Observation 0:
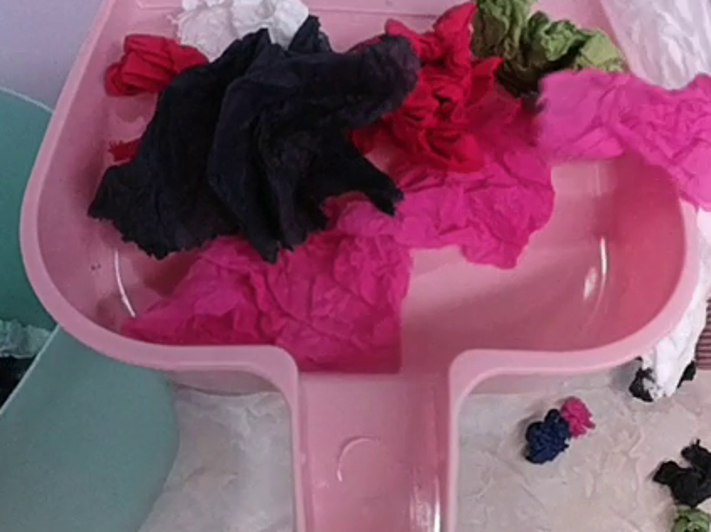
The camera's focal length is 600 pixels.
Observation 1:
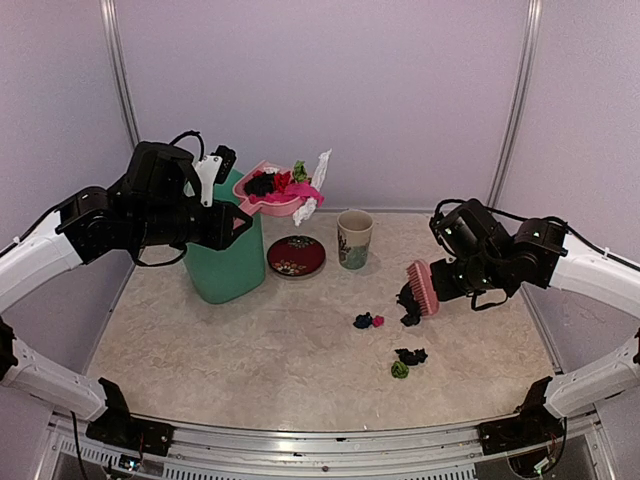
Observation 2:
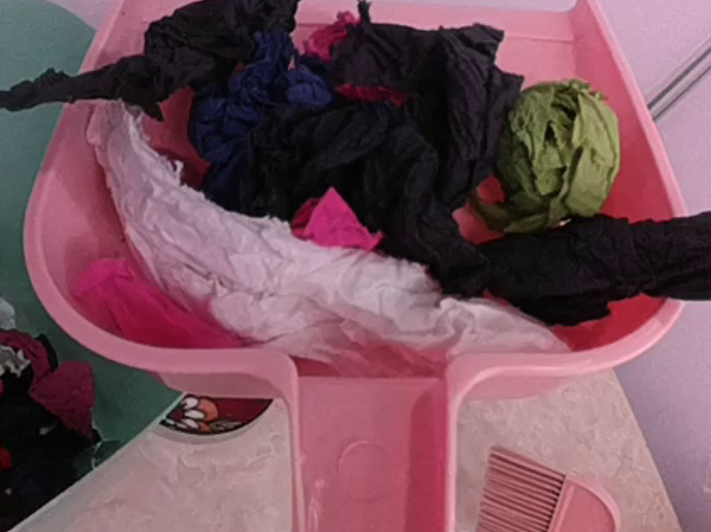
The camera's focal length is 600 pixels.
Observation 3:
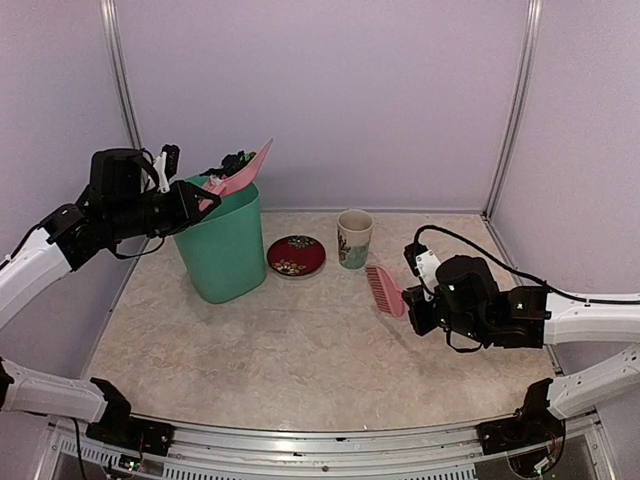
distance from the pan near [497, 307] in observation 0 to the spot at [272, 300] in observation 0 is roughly 4.9cm
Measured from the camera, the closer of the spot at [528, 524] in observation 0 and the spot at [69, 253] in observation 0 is the spot at [69, 253] in observation 0.
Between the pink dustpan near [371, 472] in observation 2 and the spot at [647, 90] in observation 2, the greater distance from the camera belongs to the spot at [647, 90] in observation 2.
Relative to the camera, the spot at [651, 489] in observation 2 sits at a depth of 69.8cm.
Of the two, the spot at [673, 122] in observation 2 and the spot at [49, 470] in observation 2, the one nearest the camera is the spot at [49, 470] in observation 2.
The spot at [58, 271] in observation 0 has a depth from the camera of 10.2cm.
